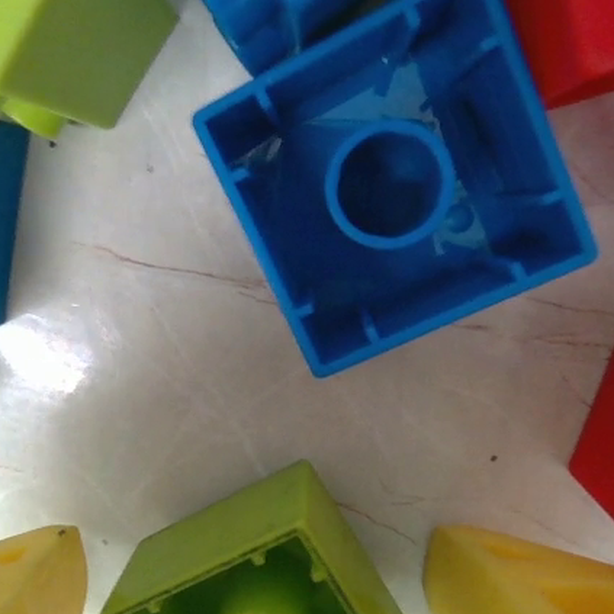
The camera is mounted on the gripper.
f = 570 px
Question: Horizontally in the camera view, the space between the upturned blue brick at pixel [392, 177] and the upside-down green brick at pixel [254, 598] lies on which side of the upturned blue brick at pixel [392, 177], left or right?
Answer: left

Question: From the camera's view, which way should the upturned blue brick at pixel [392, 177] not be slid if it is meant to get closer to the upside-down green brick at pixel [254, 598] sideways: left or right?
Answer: right

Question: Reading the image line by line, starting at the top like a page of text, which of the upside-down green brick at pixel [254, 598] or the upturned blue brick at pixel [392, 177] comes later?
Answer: the upside-down green brick

